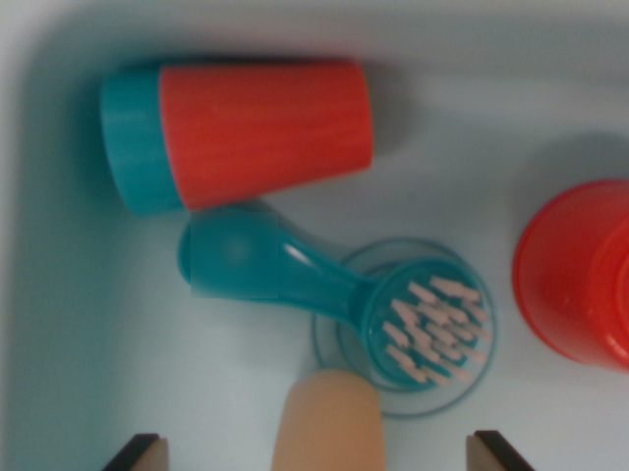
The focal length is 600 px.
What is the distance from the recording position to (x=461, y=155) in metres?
0.19

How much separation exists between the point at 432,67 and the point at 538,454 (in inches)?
5.06

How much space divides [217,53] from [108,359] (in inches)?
3.90

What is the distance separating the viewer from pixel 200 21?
0.15m

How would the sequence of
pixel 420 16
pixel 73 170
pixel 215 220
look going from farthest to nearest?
pixel 215 220 > pixel 73 170 > pixel 420 16

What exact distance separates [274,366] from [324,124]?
3.23 inches

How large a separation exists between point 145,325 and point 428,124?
111 mm

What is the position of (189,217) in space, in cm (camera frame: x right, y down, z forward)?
(-4.1, -0.8, 18.9)

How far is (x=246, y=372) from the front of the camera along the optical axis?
0.646 ft

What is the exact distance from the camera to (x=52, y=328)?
158 millimetres

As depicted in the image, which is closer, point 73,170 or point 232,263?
point 73,170

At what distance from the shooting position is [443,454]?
0.20 metres

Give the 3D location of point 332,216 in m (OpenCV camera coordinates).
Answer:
(0.004, -0.008, 0.192)

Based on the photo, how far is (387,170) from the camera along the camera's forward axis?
0.19 m

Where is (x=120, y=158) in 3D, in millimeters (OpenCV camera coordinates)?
(-50, -21, 152)

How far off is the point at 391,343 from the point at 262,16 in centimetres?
9.6

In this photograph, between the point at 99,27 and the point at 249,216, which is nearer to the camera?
the point at 99,27

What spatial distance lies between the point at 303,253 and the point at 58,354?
0.07m

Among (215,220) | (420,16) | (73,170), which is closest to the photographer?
(420,16)

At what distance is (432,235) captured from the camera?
19.2 cm

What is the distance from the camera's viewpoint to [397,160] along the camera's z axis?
190mm

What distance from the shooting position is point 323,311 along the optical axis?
18.7 centimetres
